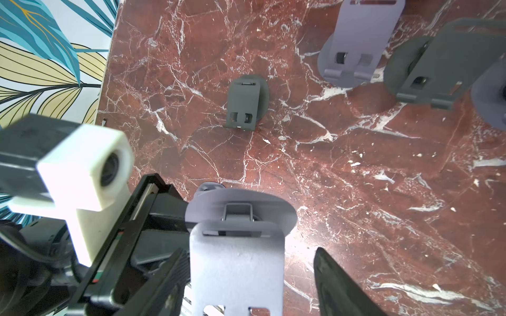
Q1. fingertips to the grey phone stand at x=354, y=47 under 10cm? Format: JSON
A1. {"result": false}

